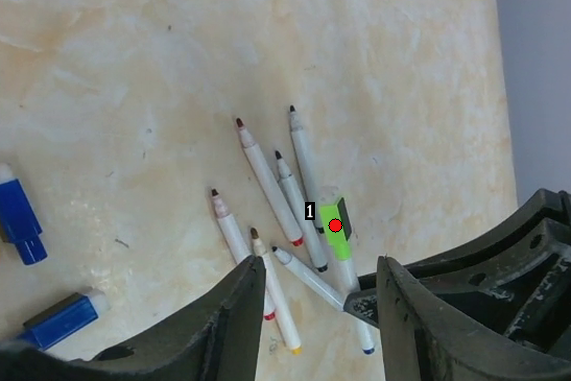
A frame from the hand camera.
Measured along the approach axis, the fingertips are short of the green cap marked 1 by 67 millimetres.
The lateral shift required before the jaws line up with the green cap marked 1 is 8 millimetres right.
